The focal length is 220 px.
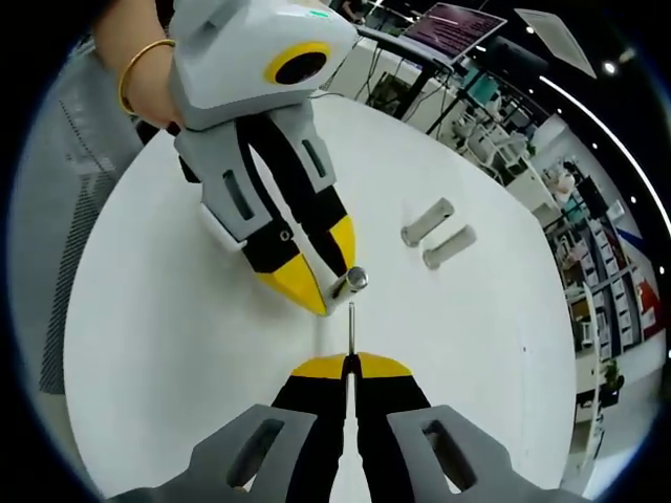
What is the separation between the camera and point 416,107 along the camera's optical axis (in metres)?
1.533

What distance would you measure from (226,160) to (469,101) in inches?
72.73

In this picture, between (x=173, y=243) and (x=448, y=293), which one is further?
(x=448, y=293)

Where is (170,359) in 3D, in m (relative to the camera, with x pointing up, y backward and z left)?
(-0.070, -0.101, 0.119)

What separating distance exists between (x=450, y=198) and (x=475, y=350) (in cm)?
24.2

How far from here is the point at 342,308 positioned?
17.4 cm

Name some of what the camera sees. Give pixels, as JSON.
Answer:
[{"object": "thin cotter pin", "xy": [351, 333]}]

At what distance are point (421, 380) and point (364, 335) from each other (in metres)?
0.073

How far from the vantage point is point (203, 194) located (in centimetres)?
8.2

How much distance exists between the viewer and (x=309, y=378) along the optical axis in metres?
0.078

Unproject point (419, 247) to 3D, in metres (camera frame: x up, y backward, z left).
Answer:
(0.009, -0.245, -0.084)

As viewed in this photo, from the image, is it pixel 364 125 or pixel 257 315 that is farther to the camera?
pixel 364 125

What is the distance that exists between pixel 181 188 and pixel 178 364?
0.151m

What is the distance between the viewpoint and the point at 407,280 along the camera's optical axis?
21.5cm

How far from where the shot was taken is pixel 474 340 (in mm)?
218

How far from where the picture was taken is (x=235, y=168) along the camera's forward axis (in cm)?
8.9

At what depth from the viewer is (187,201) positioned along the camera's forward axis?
0.155 metres

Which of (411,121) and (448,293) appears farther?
(411,121)
